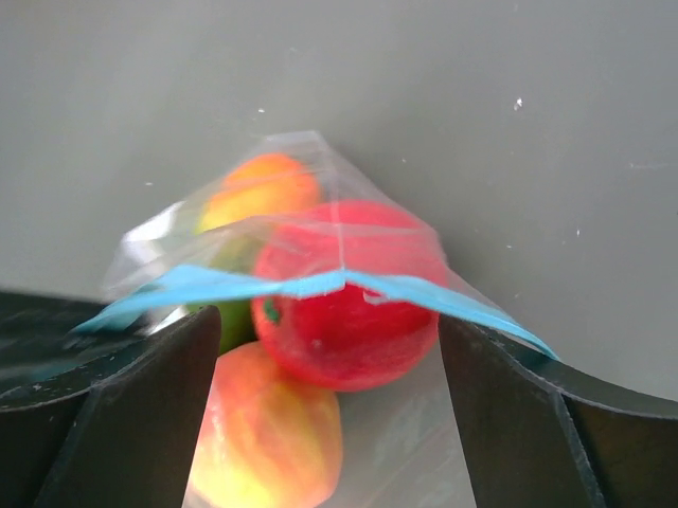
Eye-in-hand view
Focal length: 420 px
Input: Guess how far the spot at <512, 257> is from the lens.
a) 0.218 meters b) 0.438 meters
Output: a) 0.218 meters
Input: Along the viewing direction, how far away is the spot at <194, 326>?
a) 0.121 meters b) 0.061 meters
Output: a) 0.121 meters
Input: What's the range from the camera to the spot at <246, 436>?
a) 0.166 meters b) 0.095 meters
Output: a) 0.166 meters
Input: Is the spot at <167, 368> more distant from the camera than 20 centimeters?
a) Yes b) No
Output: b) No
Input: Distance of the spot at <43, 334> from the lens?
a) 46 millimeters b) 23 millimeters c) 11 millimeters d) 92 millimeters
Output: d) 92 millimeters
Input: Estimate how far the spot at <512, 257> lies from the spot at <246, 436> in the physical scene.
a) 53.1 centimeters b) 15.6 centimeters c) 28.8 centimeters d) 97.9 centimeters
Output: b) 15.6 centimeters
